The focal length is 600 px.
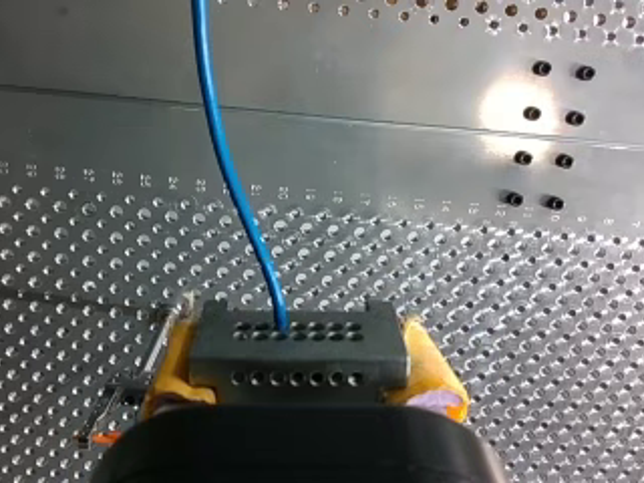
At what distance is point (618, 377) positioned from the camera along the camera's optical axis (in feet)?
1.644

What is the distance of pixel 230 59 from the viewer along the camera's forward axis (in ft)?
1.348

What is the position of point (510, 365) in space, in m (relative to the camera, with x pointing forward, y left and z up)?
(0.490, -0.149, -0.099)

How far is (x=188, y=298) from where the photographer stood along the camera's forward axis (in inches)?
18.01

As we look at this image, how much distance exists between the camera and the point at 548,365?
0.492 metres

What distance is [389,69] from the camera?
0.420m

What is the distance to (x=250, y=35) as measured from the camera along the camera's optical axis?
40.8 centimetres

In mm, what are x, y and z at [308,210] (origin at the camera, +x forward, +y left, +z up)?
(444, 10, 23)

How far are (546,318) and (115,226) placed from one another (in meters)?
0.335

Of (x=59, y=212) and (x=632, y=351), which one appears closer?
(x=59, y=212)

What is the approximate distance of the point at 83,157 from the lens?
1.389 feet

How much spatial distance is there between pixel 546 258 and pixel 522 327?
5.7 cm

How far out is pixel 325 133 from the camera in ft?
1.407

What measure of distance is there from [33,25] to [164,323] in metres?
0.223

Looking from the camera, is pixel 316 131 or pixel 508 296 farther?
pixel 508 296

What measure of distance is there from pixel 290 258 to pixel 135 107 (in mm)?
154

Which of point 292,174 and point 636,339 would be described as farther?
point 636,339
